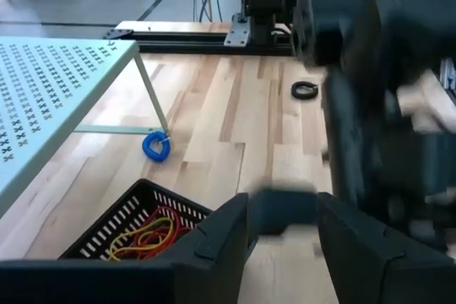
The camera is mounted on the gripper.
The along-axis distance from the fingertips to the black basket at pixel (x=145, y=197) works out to 18.0 cm.
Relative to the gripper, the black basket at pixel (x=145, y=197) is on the left.
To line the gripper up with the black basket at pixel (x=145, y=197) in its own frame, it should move 14.2 cm to the left and 9.7 cm down.
